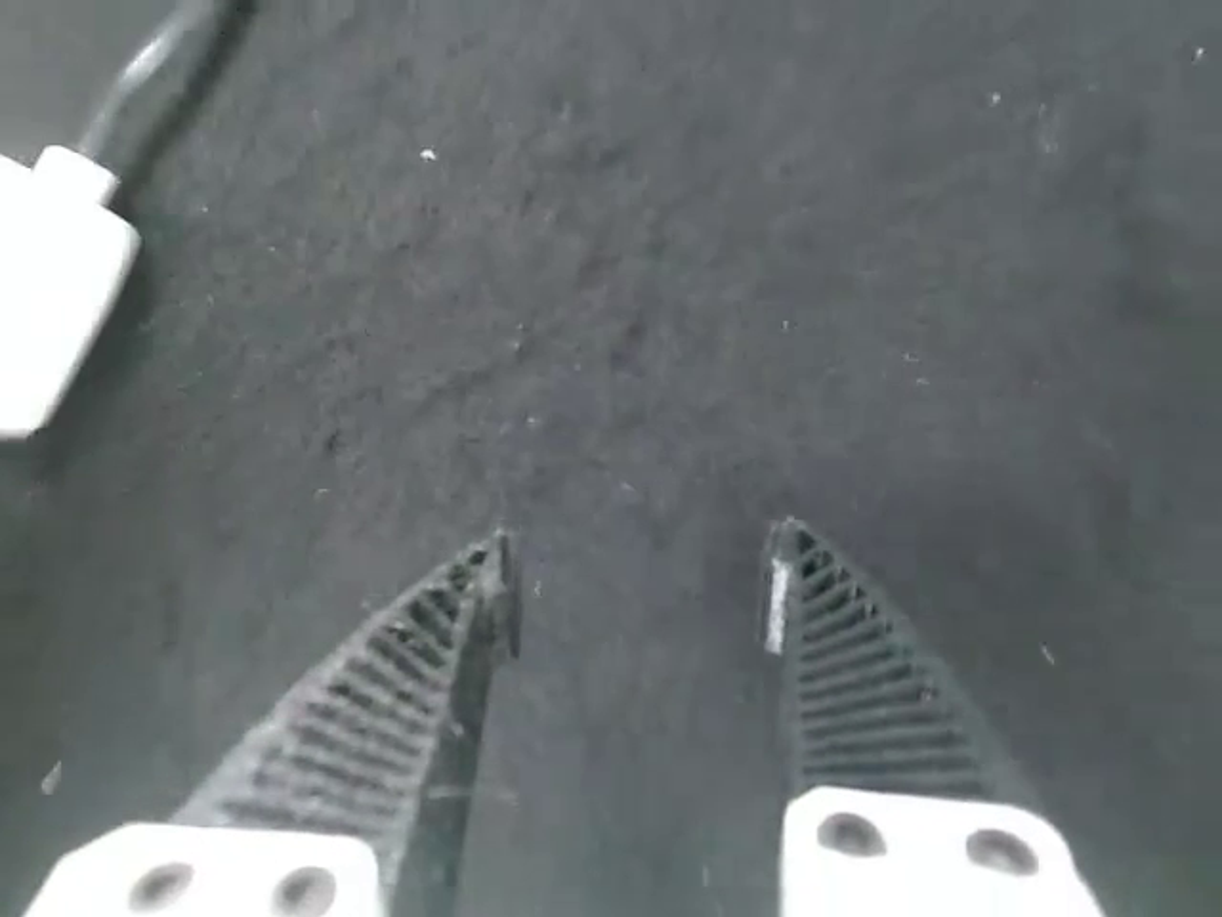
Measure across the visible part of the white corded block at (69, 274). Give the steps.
Physical size ~ 4.7 cm
Endpoints: (69, 151), (69, 384)
Size in pixels = 384 - 151 = 233 px
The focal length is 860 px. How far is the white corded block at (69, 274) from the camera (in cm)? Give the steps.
Distance = focal length * physical size / size in pixels = 860 * 4.7 / 233 = 17.3 cm
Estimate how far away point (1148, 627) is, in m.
0.181
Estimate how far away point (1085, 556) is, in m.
0.182
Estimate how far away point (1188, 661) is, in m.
0.181
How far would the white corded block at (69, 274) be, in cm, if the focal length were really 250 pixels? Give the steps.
Distance = focal length * physical size / size in pixels = 250 * 4.7 / 233 = 5.0 cm
